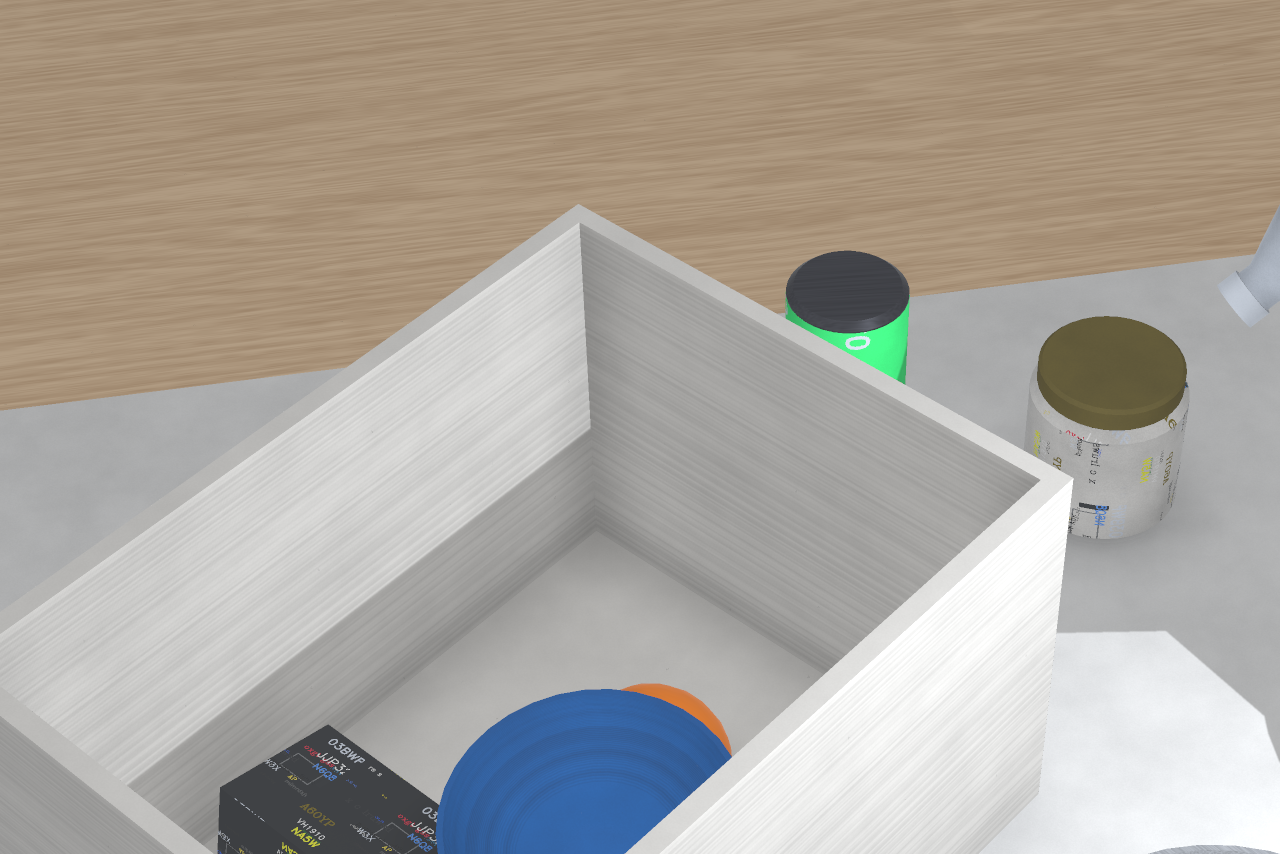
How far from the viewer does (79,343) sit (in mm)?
2956

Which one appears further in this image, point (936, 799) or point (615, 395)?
point (615, 395)

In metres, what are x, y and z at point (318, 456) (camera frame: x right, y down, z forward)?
(-0.150, 0.014, 1.293)

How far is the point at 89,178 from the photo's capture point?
10.377 feet

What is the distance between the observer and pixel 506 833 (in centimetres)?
127.1

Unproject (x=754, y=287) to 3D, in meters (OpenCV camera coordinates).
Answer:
(0.123, -0.150, 2.992)

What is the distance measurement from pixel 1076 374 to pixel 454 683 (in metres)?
0.364

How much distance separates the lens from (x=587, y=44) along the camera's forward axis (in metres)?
3.325

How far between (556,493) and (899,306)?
0.678 ft

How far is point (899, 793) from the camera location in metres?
1.242

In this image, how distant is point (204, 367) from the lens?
2.922 metres

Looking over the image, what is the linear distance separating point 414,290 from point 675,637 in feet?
5.212

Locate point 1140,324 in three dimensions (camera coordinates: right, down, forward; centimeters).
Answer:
(26.8, -5.5, 148.7)

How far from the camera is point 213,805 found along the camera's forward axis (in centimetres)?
135.8

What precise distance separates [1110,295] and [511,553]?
423 millimetres

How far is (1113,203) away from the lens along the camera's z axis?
3.079 meters

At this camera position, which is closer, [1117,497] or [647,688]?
[647,688]

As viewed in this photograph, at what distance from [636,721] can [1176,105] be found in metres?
2.080

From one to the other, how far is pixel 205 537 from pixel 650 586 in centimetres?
30.8

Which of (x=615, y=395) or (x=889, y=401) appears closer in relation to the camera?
(x=889, y=401)

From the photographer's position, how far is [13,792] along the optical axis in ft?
3.894
